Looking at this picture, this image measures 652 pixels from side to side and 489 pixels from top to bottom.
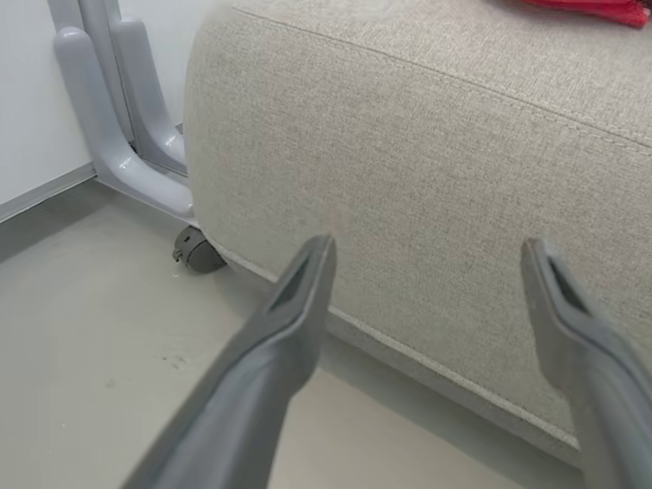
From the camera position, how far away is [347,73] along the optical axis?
294 mm

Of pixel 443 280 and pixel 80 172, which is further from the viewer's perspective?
pixel 80 172

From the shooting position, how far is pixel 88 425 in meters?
0.45

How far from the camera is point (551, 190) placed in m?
0.24

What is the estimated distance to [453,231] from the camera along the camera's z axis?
278 millimetres

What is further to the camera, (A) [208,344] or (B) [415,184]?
(A) [208,344]

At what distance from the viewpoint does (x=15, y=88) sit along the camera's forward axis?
20.31 inches

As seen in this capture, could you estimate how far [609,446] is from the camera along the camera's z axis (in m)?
0.06

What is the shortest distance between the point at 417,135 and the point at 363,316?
6.43 inches

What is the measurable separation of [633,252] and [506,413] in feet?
0.60

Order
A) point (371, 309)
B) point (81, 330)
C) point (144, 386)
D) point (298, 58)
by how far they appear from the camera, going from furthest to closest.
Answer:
point (81, 330) > point (144, 386) > point (371, 309) > point (298, 58)

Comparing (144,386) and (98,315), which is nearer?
(144,386)

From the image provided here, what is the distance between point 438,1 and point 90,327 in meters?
0.46

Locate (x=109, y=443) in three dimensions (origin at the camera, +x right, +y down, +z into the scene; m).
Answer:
(-0.182, 0.170, 0.437)

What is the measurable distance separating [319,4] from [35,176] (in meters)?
0.41

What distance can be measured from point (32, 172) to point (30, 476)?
31.8 centimetres

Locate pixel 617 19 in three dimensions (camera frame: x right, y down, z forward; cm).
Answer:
(18.7, -14.7, 26.6)

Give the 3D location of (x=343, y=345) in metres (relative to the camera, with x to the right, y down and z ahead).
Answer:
(0.020, 0.108, 0.507)

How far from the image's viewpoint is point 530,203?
244 millimetres

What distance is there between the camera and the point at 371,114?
28.7cm

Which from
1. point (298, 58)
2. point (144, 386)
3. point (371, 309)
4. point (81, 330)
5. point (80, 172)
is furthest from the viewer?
point (80, 172)

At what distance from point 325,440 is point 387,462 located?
0.06m

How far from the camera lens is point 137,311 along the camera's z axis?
545 mm
